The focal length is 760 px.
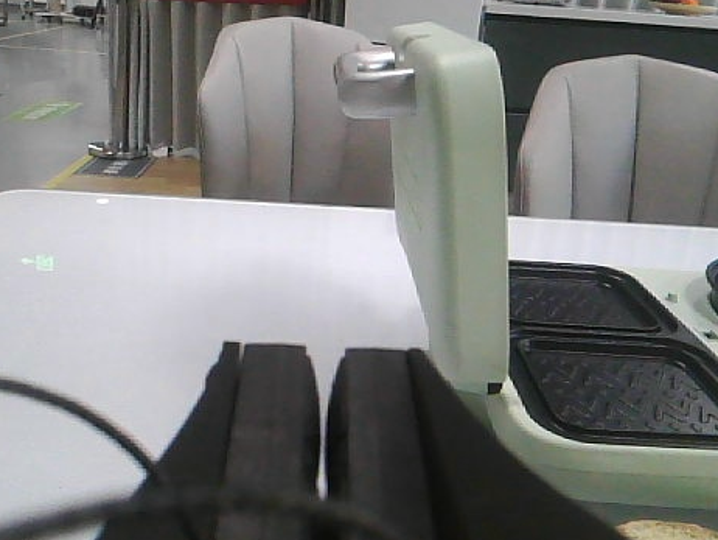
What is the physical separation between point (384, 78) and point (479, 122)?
6.9 centimetres

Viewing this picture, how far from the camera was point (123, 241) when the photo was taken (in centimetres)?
74.9

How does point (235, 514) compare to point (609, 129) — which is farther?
point (609, 129)

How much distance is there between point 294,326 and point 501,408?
0.23 m

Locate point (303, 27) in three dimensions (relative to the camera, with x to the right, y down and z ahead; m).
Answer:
(-0.128, -0.564, 1.739)

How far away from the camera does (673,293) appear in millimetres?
579

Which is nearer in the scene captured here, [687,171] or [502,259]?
[502,259]

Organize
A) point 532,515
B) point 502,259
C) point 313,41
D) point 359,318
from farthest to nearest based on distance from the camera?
1. point 313,41
2. point 359,318
3. point 502,259
4. point 532,515

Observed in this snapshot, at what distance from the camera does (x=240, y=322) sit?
23.98 inches

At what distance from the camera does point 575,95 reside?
1.38m

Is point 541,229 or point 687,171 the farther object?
point 687,171

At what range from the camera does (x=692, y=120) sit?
54.47 inches

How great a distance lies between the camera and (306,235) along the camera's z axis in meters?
0.81

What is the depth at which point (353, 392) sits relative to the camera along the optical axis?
0.338 ft

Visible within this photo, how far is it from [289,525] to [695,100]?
1.48 m

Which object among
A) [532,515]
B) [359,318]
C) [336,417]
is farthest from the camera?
[359,318]

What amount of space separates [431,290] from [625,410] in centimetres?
13.5

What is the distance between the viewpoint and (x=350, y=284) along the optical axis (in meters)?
0.70

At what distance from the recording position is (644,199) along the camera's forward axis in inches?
55.85

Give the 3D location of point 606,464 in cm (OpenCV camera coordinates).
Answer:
(12.1, 9.5, 38.9)

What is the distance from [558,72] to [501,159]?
114.3 cm

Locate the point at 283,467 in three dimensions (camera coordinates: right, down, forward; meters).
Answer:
(-0.008, 0.022, 0.086)

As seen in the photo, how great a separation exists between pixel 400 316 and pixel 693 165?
37.76 inches
